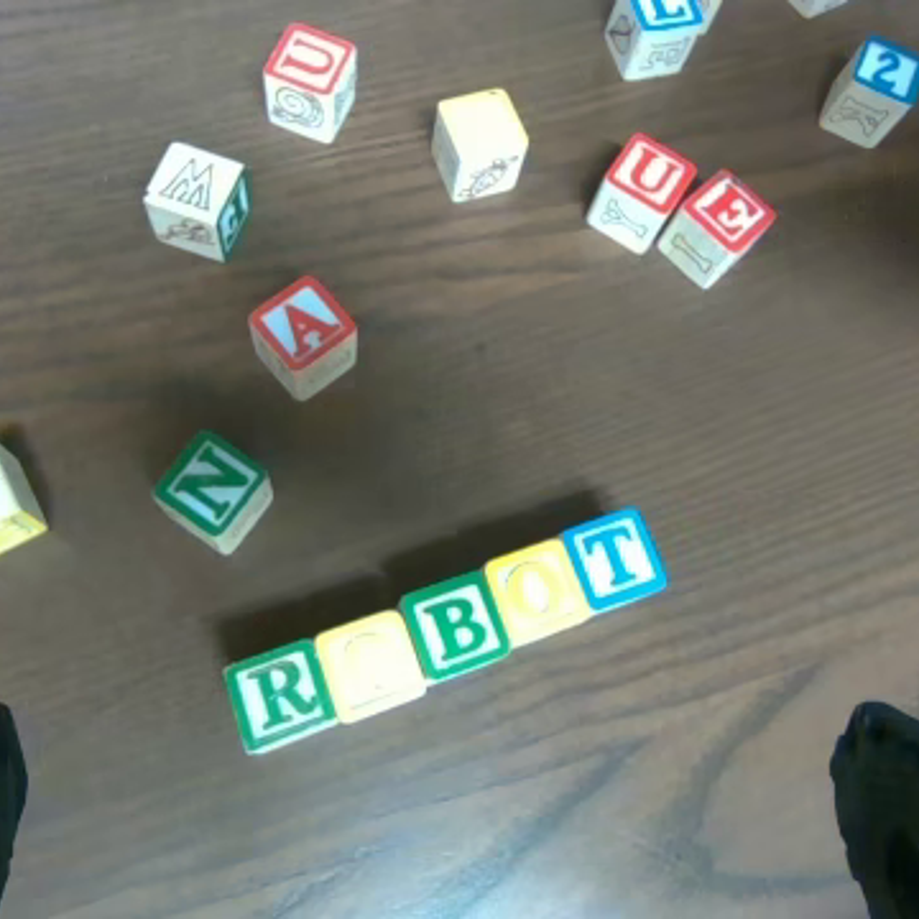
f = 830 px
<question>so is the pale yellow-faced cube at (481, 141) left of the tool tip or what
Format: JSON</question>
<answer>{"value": false}</answer>
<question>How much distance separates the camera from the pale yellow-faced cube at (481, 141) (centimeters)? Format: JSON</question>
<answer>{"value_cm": 33.4}</answer>
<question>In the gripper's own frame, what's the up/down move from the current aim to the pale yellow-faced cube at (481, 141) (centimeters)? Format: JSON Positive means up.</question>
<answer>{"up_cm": 4.1}</answer>
